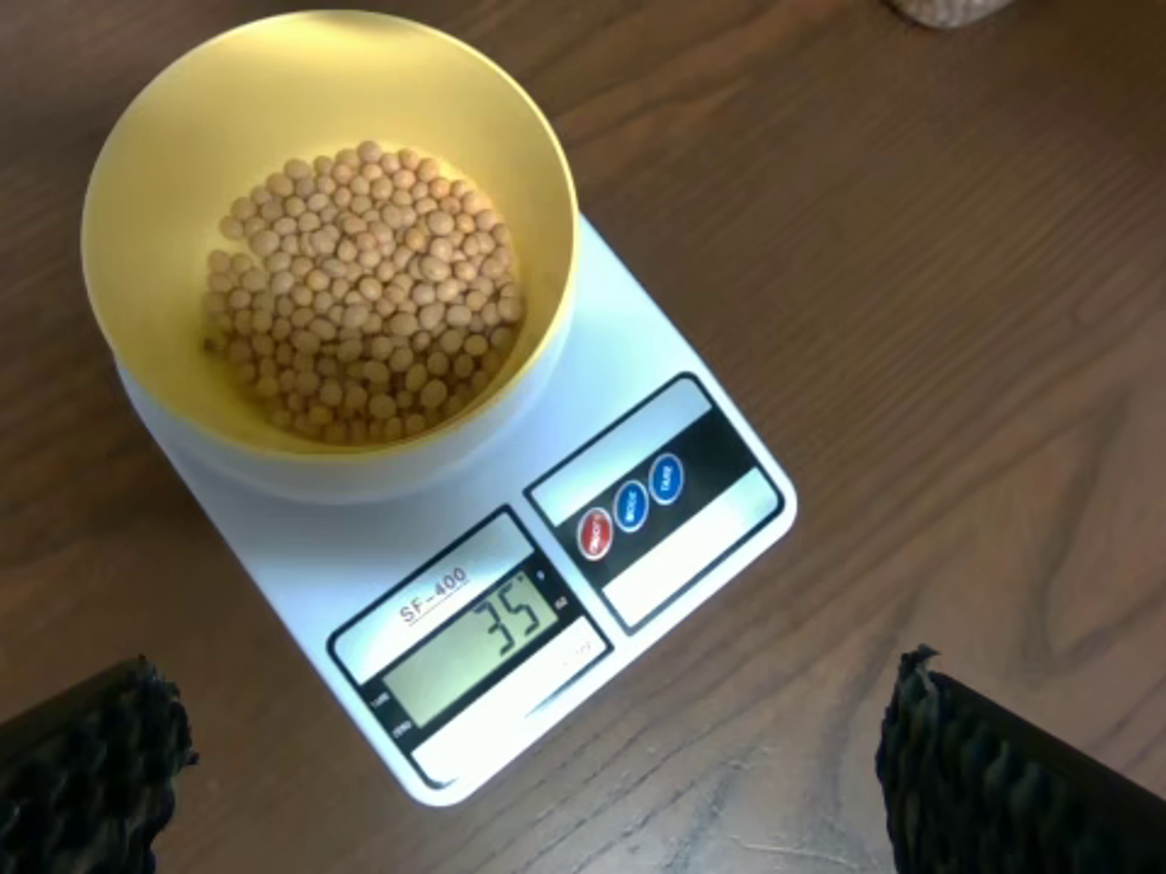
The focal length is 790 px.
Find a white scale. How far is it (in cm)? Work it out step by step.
Position in the image: (472, 596)
Edges: (272, 605), (667, 318)
Size in pixels = sqrt((667 - 272)^2 + (605 - 318)^2) = 488 px
Physical size ≈ 15.1 cm
Distance = focal length * physical size / size in pixels = 790 * 15.1 / 488 = 24.4 cm
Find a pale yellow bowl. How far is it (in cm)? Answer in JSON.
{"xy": [309, 83], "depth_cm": 21.7}
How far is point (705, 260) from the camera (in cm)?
28.9
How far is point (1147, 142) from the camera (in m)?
0.317
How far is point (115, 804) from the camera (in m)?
0.087
